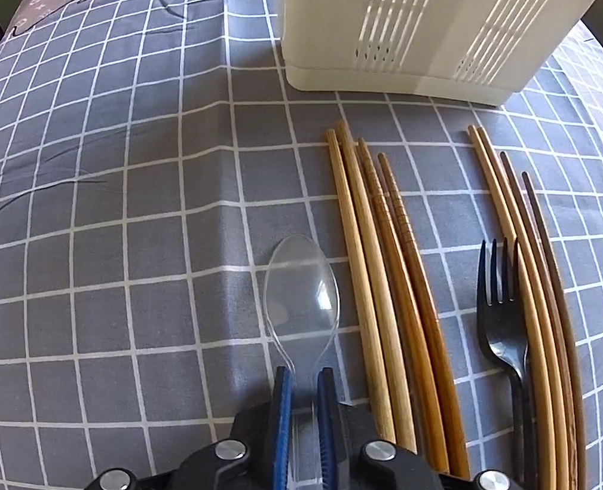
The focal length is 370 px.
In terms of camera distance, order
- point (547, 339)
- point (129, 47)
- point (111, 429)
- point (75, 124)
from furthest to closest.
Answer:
point (129, 47), point (75, 124), point (547, 339), point (111, 429)

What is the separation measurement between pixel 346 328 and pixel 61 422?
12.0 cm

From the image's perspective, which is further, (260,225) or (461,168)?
(461,168)

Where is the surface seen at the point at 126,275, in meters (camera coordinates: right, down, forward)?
(-0.069, 0.011, 0.133)

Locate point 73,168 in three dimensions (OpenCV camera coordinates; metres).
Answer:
(-0.108, -0.040, 0.149)

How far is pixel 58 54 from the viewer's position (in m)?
0.18

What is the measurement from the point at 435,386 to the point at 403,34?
0.477 feet

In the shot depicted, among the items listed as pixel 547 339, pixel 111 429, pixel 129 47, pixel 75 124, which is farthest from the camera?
pixel 129 47

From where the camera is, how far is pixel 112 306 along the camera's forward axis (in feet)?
0.42

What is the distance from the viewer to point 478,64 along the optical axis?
0.497ft

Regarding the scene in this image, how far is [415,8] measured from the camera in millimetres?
122

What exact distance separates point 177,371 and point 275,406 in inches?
1.87

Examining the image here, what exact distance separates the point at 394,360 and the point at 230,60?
16.8 centimetres

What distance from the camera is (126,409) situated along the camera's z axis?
115mm

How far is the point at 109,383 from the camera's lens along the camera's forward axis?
0.12m

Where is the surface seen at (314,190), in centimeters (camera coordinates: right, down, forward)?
(0.5, -2.3, 15.3)

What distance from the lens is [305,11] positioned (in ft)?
0.41

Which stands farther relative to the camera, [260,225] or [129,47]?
[129,47]

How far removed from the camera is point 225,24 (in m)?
0.19

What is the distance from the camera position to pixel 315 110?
0.555 ft

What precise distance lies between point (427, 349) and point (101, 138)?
0.17 m

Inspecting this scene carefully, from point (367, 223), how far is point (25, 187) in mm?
164

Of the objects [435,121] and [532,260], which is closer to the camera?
[532,260]
